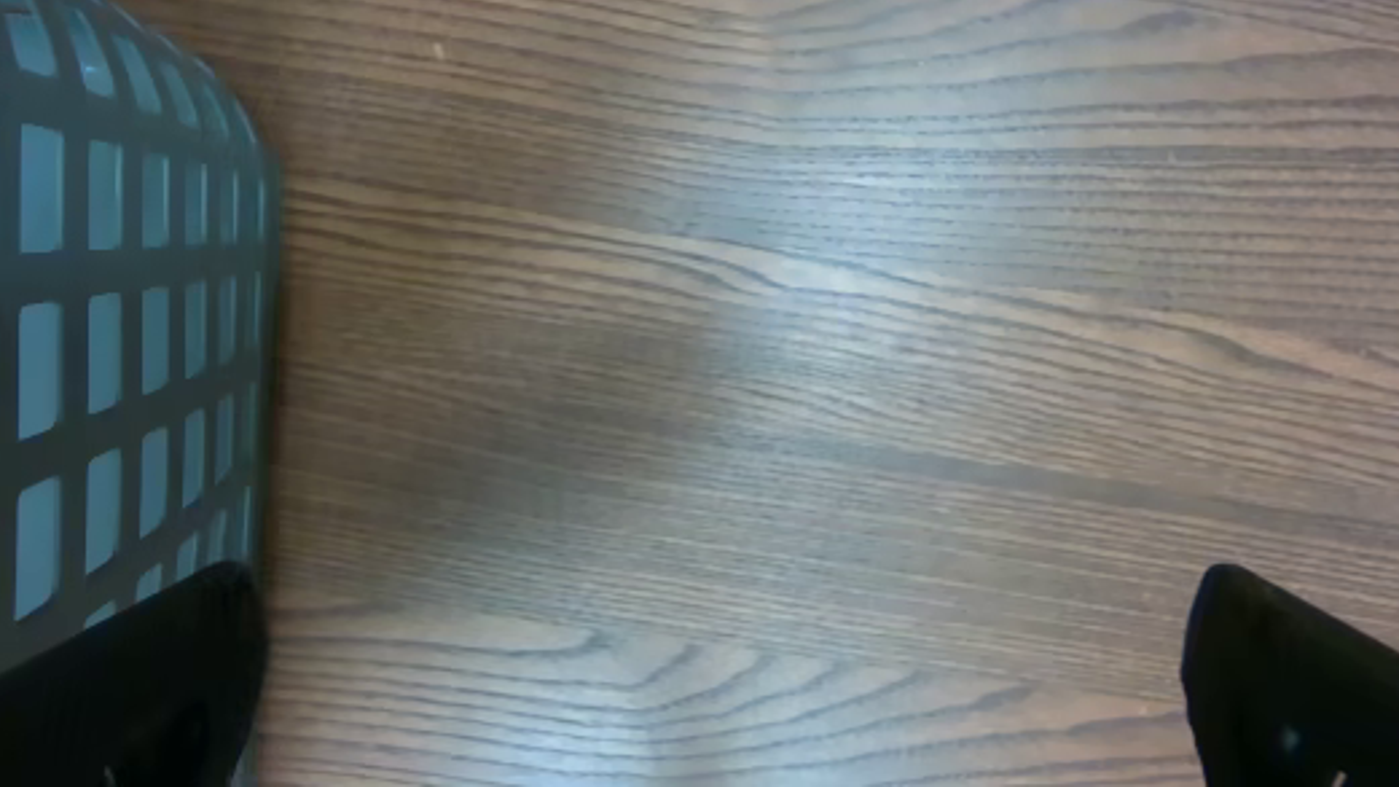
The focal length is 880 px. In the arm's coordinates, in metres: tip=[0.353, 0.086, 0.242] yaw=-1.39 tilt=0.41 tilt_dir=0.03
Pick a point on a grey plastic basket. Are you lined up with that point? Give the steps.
Grey plastic basket: at (68, 178)
Going straight down, the gripper lands at: (668, 357)
Offset right in the picture ≈ -0.126 m
Offset up in the picture ≈ 0.055 m
Picture right, in the arm's axes = (cos(yaw), sin(yaw)) = (cos(-1.39), sin(-1.39)) = (0.180, -0.984)
Picture up, in the arm's axes = (-sin(yaw), cos(yaw)) = (0.984, 0.180)
Move = offset right × picture right + offset up × picture up = -0.126 × (0.180, -0.984) + 0.055 × (0.984, 0.180) = (0.031, 0.134) m
Target = tip + move = (0.353, 0.086) + (0.031, 0.134) = (0.384, 0.220) m
Distance to move = √(0.031² + 0.134²) = 0.138 m
Lined up (within 0.02 m)? 0.138 ≥ 0.02, so no
